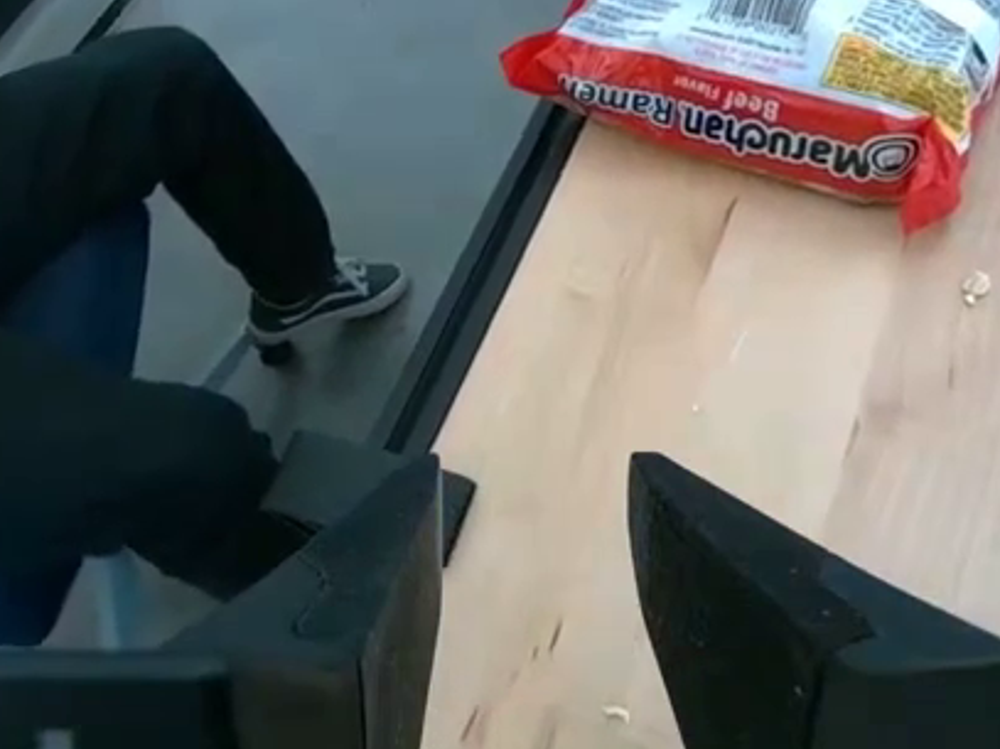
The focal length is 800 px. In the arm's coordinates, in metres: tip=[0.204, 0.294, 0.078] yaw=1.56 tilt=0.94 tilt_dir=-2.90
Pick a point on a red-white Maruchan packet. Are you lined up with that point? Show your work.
Red-white Maruchan packet: pixel (787, 35)
Going straight down, the gripper lands at: (641, 621)
Gap right in the image ≈ 0.059 m
Gap up in the image ≈ 0.140 m
Image right, in the arm's axes = (cos(yaw), sin(yaw)) = (cos(1.56), sin(1.56)) = (0.011, 1.000)
Image up, in the arm's axes = (-sin(yaw), cos(yaw)) = (-1.000, 0.011)
Move = gap right × image right + gap up × image up = 0.059 × (0.011, 1.000) + 0.140 × (-1.000, 0.011) = (-0.139, 0.061) m
New position = tip + move = (0.204, 0.294) + (-0.139, 0.061) = (0.065, 0.355) m
Length of the move = √((-0.139)² + 0.061²) = 0.152 m
Lined up (within 0.02 m)? 0.152 ≥ 0.02, so no
